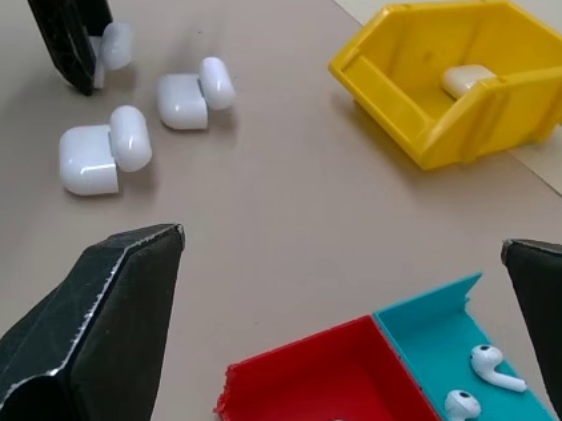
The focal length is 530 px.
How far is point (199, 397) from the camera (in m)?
0.227
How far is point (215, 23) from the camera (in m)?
0.476
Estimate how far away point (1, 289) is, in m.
0.250
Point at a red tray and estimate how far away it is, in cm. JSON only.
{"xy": [344, 373], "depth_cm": 24.6}
